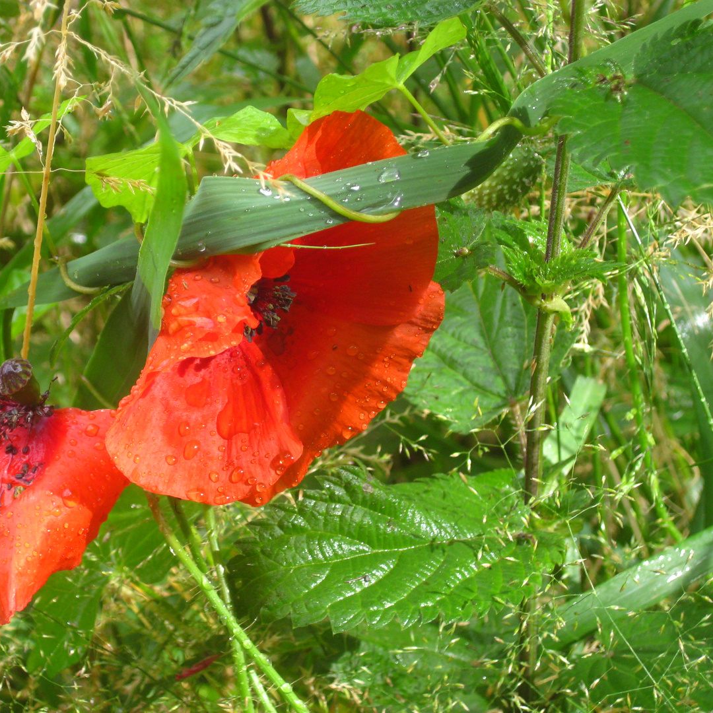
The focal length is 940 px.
front-most of the nettle leaf at column 388, row 551, the crumpled red petal at column 6, row 498	crumpled red petal
camera-to-broad green leaf at column 285, row 218 distance (mm)	168
viewer distance to the point at column 364, row 377 (mm)	190
the point at column 329, row 288 distance from viewpoint (mm)	191
the point at column 385, row 346 distance to camera (mm)	188
